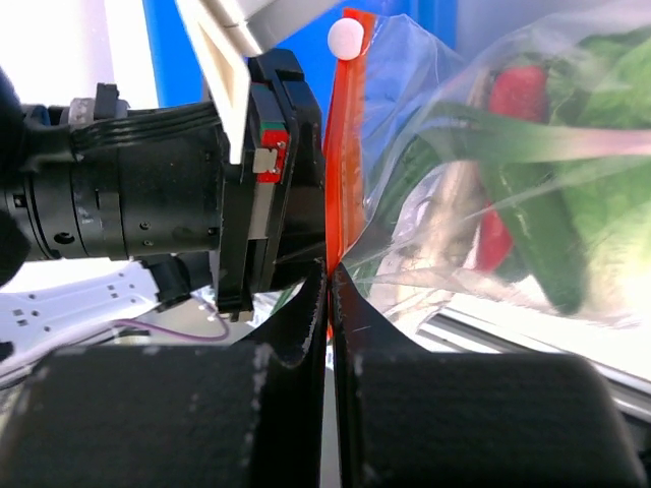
Quick one: depth of the white round slider knob near (346, 38)? Reply in plain English.
Answer:
7.1 inches, roughly.
In three-dimensional space, how far apart are the white round slider knob near (346, 38) and the spot at pixel (607, 369)? Reply in plain English.
Answer:
Approximately 14.5 inches.
How far is the spot at pixel (343, 289) to the spot at pixel (163, 272)? Reply in plain English.
Answer:
18.8 inches
Kindly provide the distance between the spot at pixel (292, 107) and the spot at pixel (273, 179). Reply in plain English.
Answer:
Around 1.1 inches, point to point.
What's the depth of the spot at pixel (13, 320) in this frame? Reply in plain English.
Answer:
I'd estimate 14.3 inches.
Is the spot at pixel (273, 179) set back farther from the camera than the spot at pixel (163, 272)?
Answer:
no
What's the z-distance of the spot at pixel (292, 107) from the camera? Reply in plain English.
Answer:
Close to 5.8 inches.
How far is the spot at pixel (13, 320) away from the spot at pixel (203, 233)? Reply in plain English.
Answer:
Just about 12.8 inches.
